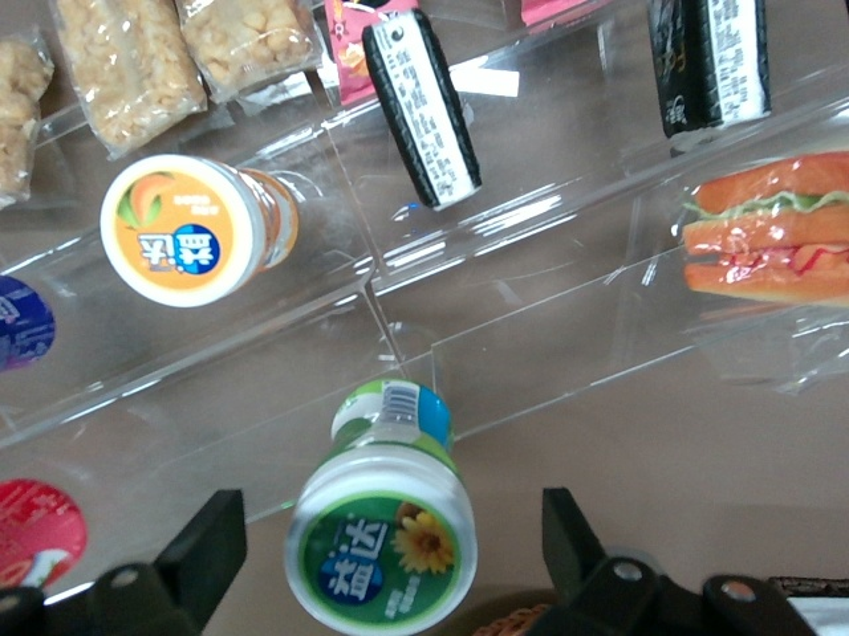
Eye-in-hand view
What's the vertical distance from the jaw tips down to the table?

The drop is 216 mm.

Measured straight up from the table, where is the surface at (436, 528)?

It's 233 mm up.

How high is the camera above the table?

The camera is at 356 mm.

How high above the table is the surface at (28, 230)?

Its height is 0 mm.

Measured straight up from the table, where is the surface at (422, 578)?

It's 233 mm up.

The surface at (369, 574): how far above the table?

It's 233 mm up.

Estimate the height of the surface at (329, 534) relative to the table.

It's 233 mm up.

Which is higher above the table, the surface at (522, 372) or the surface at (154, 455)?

It's the surface at (154, 455).

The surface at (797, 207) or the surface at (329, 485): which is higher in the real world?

It's the surface at (329, 485).

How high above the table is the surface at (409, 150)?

Its height is 141 mm.

